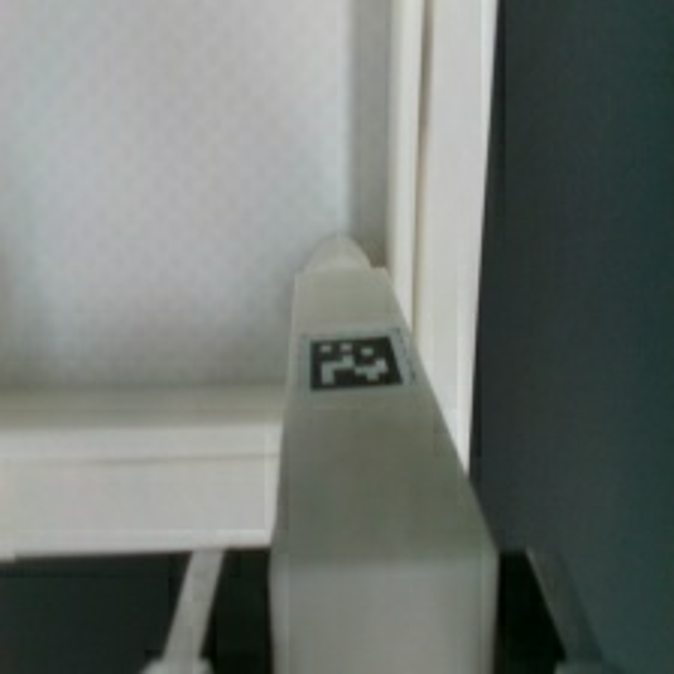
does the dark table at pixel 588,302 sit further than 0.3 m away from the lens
no
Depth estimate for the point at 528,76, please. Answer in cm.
18.7 cm
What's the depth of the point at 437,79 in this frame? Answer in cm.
15.7 cm
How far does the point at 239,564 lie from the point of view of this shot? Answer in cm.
8.0 cm
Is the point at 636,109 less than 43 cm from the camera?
yes
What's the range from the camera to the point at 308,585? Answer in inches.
2.6 in
